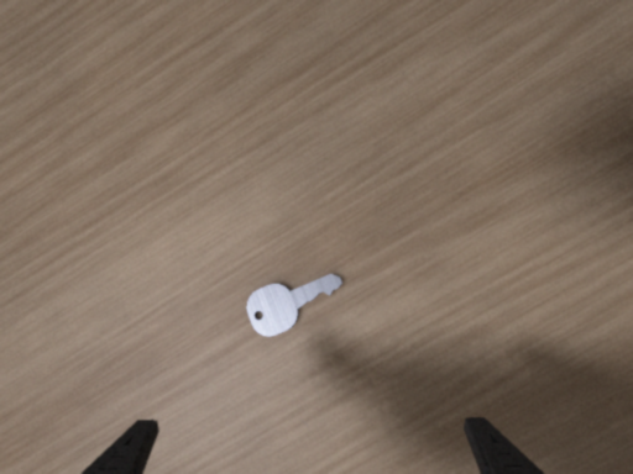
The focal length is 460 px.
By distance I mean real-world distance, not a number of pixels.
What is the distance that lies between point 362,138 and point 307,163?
27 mm

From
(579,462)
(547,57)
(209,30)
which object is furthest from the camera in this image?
(209,30)

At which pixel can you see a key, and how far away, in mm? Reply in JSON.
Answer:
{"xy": [284, 304], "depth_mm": 198}

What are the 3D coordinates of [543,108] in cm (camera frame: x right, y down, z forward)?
(9.7, -5.5, 19.4)

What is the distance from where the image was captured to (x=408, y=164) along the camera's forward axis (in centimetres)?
20.1

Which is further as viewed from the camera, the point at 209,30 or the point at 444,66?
the point at 209,30

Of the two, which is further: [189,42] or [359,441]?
[189,42]

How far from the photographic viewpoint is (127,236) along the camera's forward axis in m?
0.218

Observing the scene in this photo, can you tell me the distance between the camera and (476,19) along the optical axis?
20.4 cm

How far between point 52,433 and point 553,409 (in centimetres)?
21.9

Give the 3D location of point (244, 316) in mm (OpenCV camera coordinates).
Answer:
(-32, 36, 204)

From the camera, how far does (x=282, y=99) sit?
214 mm

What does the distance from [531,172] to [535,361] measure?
7.8cm

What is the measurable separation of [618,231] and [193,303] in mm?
183

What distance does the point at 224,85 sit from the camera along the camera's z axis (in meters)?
0.219

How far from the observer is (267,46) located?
21.8 centimetres

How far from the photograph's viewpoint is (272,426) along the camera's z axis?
19.6 centimetres

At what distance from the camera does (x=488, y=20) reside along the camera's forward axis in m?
0.203
